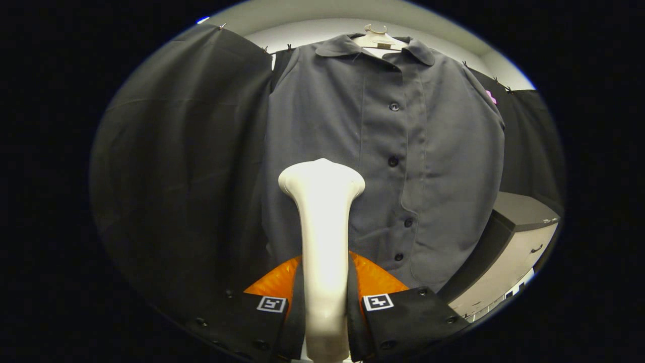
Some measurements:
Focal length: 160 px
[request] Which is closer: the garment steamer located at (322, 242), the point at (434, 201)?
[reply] garment steamer located at (322, 242)
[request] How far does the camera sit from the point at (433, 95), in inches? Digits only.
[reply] 7.6
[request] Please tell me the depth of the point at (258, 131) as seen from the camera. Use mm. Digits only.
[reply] 898
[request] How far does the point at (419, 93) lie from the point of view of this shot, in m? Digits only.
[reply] 0.198
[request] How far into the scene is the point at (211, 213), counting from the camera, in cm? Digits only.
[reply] 59.7
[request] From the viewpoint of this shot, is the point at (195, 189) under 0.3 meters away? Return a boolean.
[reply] False
